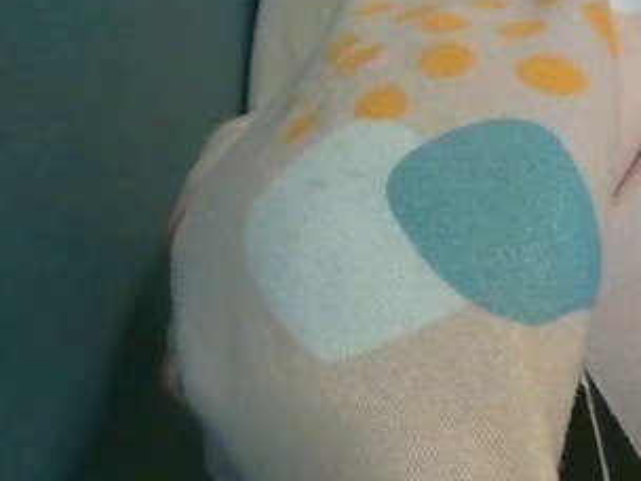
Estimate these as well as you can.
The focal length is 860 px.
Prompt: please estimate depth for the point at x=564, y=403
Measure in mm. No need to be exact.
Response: 67

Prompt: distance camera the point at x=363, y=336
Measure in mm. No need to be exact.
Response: 65

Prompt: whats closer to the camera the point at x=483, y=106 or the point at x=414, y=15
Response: point at x=483, y=106

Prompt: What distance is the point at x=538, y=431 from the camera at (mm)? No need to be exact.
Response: 64

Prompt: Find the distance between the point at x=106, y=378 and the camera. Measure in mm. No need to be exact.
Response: 419

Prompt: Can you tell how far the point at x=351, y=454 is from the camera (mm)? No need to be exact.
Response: 61

